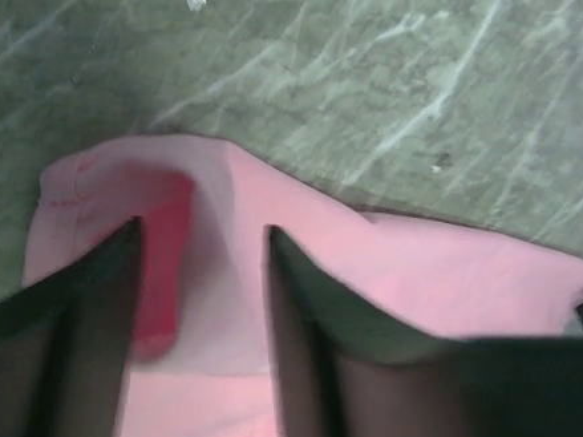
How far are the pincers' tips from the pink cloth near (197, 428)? 16.2 centimeters
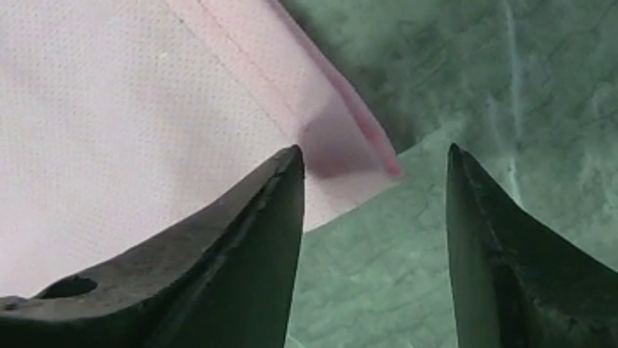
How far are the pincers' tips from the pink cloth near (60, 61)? 7.6 centimeters
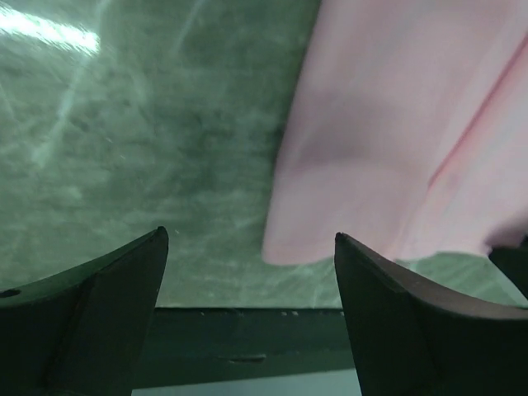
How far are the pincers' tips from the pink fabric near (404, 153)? 11.9 centimeters
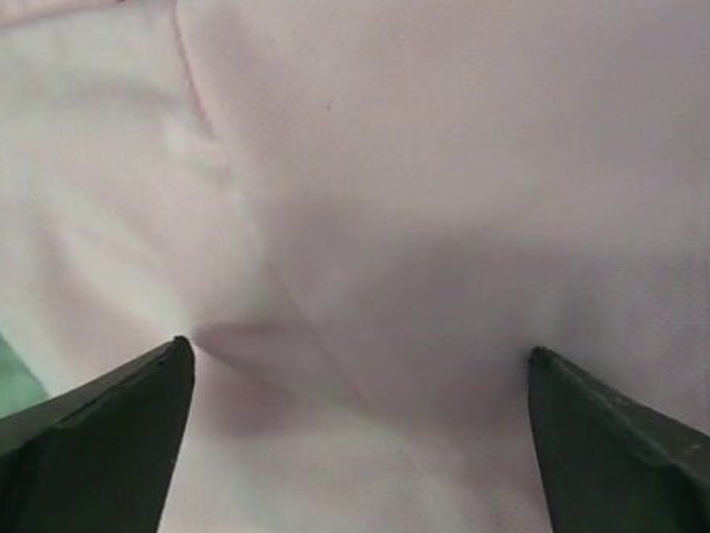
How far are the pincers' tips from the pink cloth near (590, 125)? 7.2 centimeters
